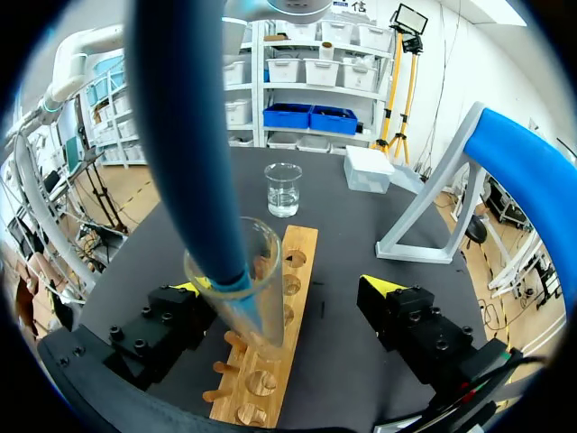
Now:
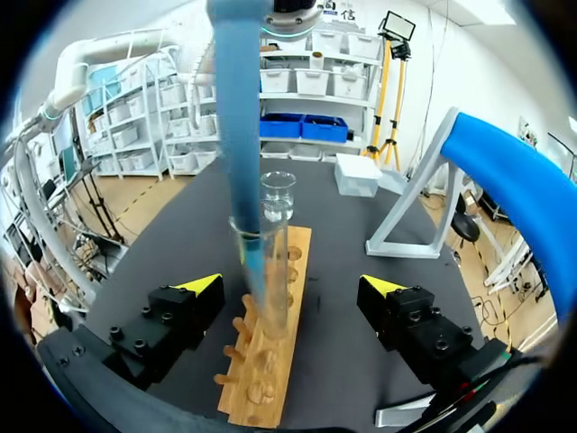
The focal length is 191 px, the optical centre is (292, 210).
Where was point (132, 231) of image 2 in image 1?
[136, 221]
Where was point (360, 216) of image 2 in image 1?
[370, 214]
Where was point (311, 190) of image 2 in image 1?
[319, 184]
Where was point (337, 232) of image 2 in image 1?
[345, 230]
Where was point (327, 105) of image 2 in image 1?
[337, 97]
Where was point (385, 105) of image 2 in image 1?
[396, 98]
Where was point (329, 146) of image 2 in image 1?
[338, 138]
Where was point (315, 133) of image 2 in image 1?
[323, 125]
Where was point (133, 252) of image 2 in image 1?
[130, 246]
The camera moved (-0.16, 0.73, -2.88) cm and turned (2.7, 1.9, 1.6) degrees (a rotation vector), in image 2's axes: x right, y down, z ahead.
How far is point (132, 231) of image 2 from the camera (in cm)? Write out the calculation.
Same point in image 1: (136, 221)
Lens distortion: too large to triangulate
Depth by eye ≈ 135.6 cm
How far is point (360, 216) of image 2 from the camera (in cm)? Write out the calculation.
Same point in image 1: (370, 214)
Lens distortion: small
With the camera's turn undone = (370, 214) rotated by (-2.7, -1.9, -1.6) degrees = (363, 221)
Shift in y = 221 − 216 = 5 px, too small to triangulate
Depth by eye ≈ 40.3 cm
